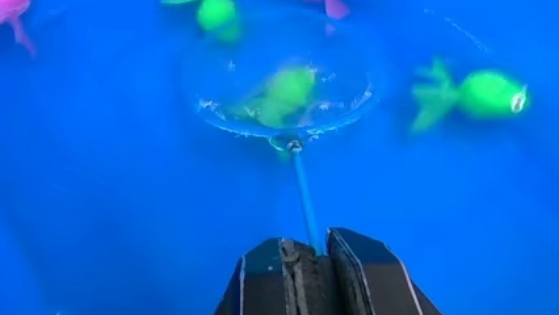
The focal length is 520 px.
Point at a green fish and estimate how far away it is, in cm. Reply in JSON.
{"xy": [484, 95], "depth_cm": 17.7}
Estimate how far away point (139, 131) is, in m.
0.18
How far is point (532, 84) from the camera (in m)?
0.18
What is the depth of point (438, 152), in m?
0.18
